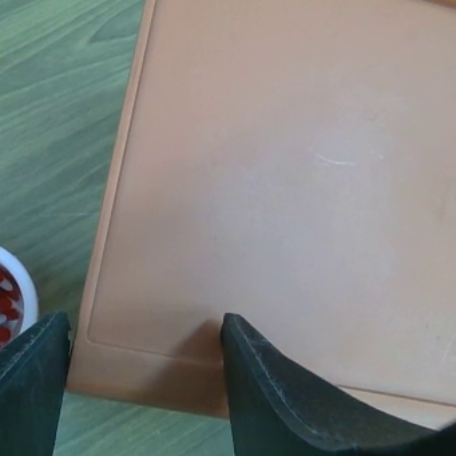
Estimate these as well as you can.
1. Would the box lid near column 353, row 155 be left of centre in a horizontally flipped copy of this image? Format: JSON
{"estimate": "yes"}
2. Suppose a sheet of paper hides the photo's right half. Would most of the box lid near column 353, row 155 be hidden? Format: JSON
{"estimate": "yes"}
